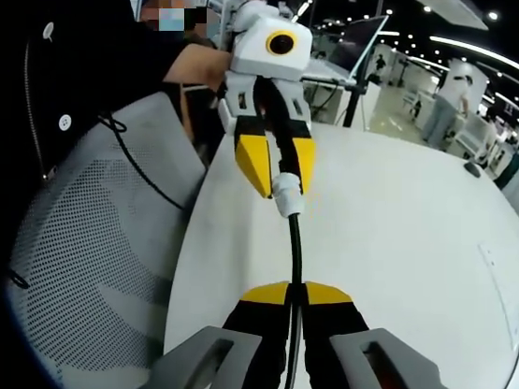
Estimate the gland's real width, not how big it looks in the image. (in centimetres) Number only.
1.9

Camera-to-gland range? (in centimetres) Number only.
13.6

